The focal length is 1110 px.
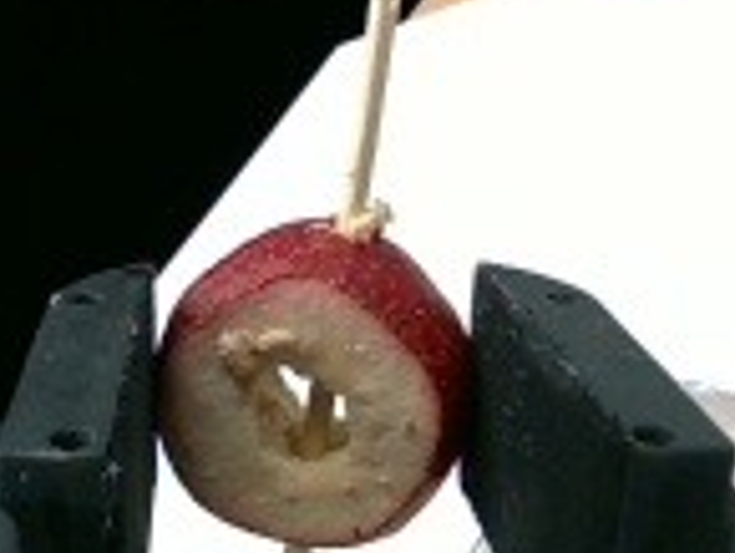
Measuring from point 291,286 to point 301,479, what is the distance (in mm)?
15

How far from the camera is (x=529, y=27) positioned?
1.569 ft

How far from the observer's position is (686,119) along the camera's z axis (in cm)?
34.5

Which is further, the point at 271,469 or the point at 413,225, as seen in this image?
the point at 413,225

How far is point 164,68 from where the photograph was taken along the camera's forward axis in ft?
4.814

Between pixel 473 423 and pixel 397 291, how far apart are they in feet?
0.054

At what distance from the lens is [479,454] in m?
0.099

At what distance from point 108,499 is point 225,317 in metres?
0.021

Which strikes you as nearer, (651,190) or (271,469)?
(271,469)

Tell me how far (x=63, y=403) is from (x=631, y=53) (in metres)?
0.355

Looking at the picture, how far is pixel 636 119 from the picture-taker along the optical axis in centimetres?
36.6

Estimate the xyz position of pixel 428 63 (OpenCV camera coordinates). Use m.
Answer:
(0.027, -0.101, 0.534)

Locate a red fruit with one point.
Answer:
(316, 377)

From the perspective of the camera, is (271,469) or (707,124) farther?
(707,124)

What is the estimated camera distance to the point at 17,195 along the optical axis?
134.4 cm

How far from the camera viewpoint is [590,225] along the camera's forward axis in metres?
0.340

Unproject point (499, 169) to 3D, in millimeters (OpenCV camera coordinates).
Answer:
(45, -38, 403)

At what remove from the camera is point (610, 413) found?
77 mm
